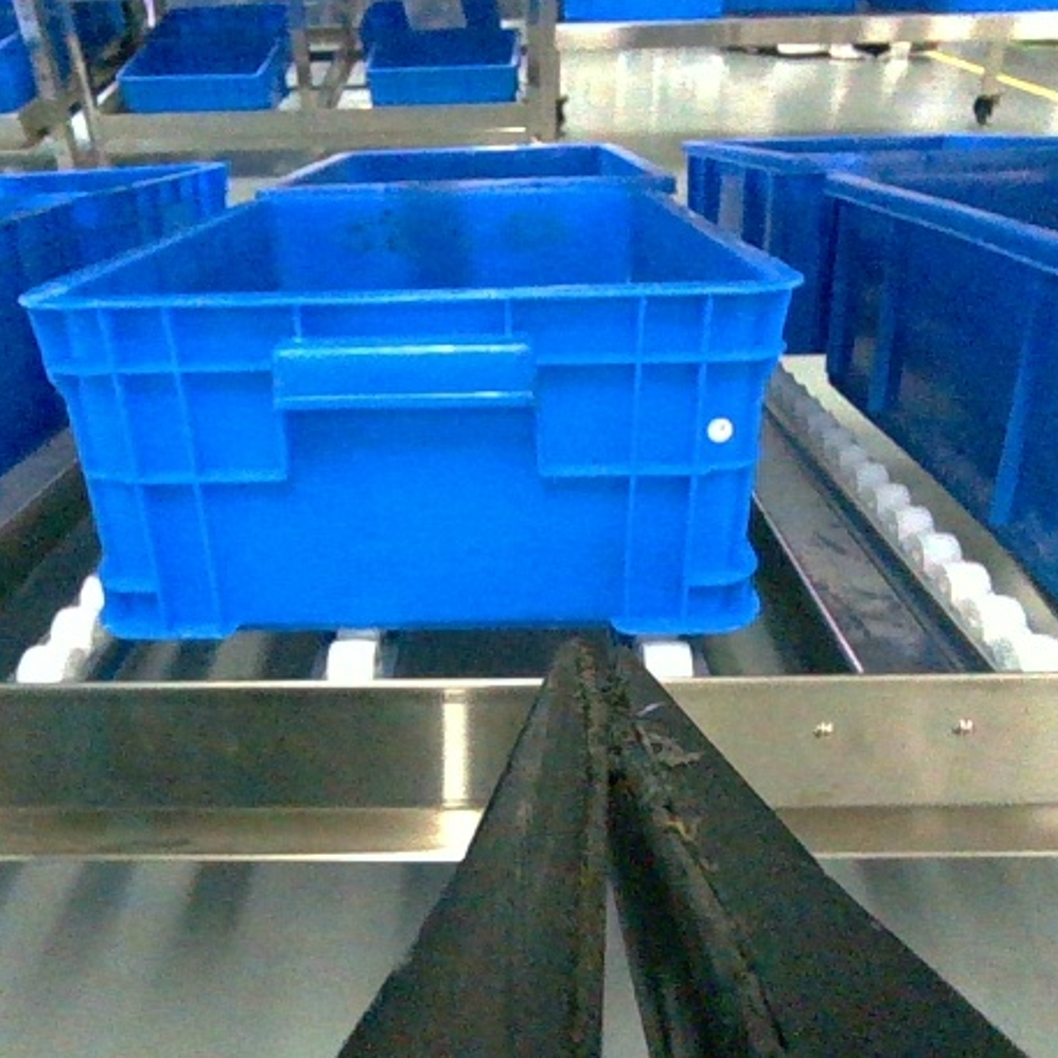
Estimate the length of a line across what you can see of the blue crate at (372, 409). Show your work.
Real span ≈ 28.8 cm
Endpoints: (71, 412), (761, 406)
Span in the image = √((761 − 71)² + (412 − 406)²) = 690 px
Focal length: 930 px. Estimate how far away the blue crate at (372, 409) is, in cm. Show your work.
Distance = focal length × real span ÷ span in the image = 930 × 28.8 ÷ 690 = 38.8 cm
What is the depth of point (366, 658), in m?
0.434
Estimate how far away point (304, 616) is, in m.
0.431
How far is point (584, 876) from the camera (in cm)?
6.8
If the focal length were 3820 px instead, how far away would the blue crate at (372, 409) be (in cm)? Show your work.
Distance = focal length × real span ÷ span in the image = 3820 × 28.8 ÷ 690 = 159.4 cm
